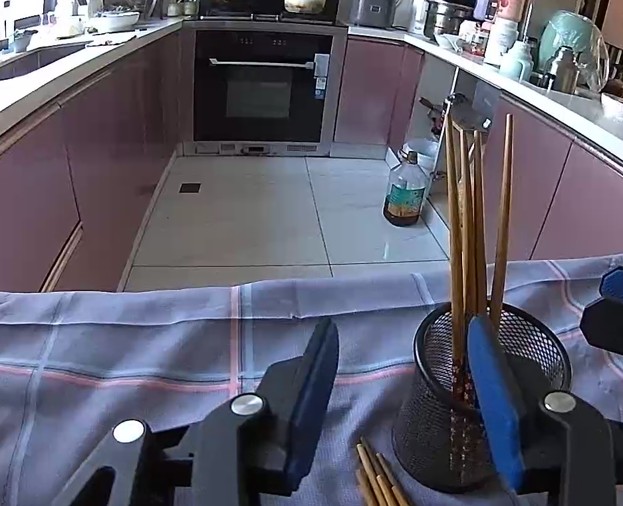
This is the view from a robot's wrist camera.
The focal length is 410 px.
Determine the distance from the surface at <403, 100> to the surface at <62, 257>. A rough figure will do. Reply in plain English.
roughly 196 centimetres
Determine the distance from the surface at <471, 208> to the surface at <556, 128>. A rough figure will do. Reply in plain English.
roughly 94 centimetres
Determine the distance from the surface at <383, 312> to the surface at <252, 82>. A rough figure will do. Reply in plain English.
roughly 208 centimetres
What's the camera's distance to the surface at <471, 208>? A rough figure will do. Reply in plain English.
22 centimetres or so.
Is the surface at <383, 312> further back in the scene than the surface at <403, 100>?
no
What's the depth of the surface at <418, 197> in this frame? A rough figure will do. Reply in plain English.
It's 181 centimetres away.
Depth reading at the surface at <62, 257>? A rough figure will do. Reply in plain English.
85 centimetres or so.
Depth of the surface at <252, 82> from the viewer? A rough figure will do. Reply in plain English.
Depth: 213 centimetres.
